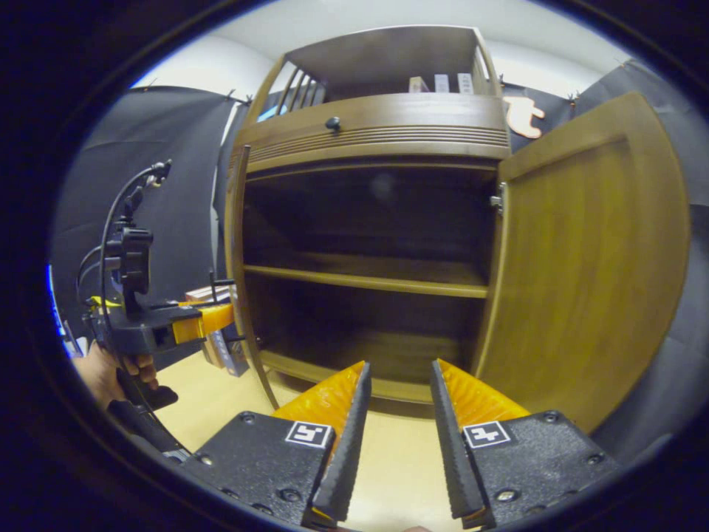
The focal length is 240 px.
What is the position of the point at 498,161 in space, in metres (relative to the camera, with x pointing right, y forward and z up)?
(0.196, 0.260, 0.175)

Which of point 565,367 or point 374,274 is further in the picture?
point 374,274

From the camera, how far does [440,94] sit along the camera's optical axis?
267 millimetres

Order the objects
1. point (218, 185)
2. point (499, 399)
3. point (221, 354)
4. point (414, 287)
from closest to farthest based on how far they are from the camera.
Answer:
point (499, 399)
point (414, 287)
point (221, 354)
point (218, 185)

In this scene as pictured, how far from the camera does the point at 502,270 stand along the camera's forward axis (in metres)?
0.271

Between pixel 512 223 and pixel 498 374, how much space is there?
0.228 m

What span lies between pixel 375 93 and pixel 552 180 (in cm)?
76.9

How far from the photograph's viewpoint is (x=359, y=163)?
1.119 ft

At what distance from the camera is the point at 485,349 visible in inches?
12.01

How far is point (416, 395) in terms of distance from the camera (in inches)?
18.16

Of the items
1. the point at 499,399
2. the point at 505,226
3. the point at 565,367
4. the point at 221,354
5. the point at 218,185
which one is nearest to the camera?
the point at 499,399

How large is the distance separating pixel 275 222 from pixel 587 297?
626 millimetres

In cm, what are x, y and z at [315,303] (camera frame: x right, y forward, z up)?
(-13.8, 80.9, -14.5)

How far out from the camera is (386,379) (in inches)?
20.49

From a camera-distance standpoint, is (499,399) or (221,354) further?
(221,354)

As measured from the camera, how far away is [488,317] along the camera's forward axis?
301mm

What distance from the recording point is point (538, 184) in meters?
0.164

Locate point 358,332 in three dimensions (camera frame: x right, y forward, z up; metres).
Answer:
(0.008, 0.742, -0.243)

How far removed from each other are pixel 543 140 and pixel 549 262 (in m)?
0.133

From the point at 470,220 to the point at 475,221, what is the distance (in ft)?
0.051

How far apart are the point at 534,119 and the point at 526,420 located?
120.0 cm

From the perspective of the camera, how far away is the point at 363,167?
34.4 cm

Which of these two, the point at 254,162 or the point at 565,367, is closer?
the point at 565,367
